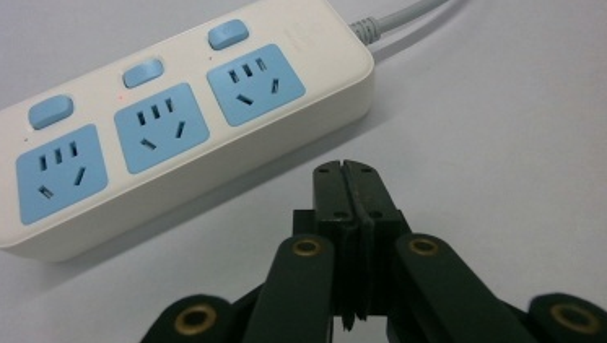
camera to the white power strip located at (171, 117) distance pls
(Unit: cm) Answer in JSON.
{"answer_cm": 14.6}

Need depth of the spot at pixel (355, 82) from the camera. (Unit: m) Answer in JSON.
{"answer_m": 0.144}

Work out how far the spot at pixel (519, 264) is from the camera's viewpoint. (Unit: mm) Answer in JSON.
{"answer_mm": 137}

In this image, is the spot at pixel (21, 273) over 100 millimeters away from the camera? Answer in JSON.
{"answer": true}

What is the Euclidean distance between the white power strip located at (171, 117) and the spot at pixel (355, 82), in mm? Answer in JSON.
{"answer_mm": 77}

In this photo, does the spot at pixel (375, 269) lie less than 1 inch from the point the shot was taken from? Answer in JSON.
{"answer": false}

